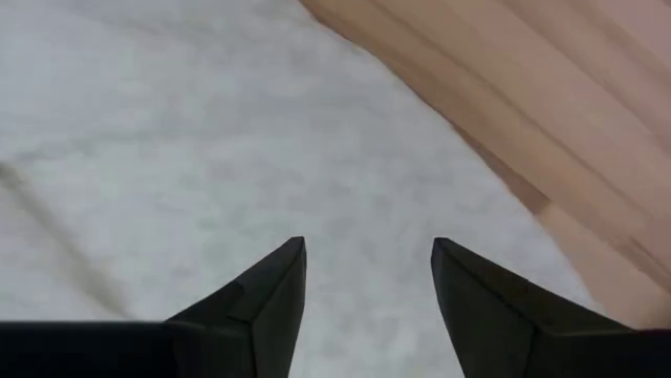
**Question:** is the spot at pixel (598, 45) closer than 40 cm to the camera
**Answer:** Yes

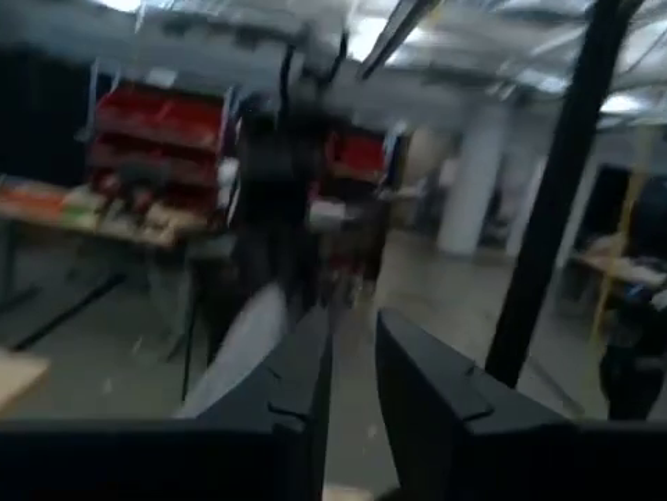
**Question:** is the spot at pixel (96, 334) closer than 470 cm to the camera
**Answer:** Yes

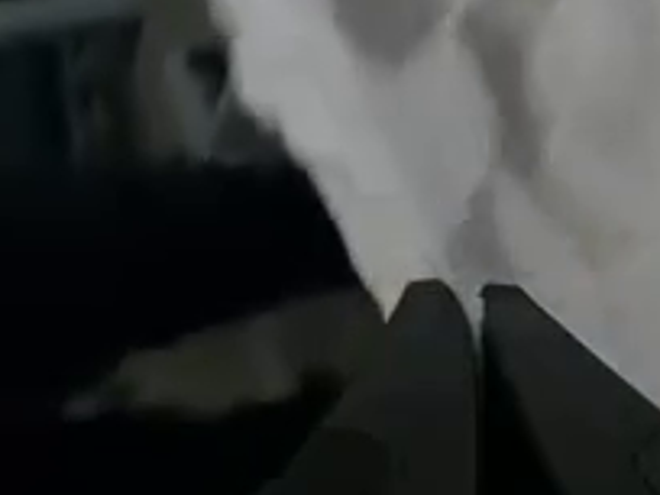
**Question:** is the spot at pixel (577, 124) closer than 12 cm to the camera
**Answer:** No

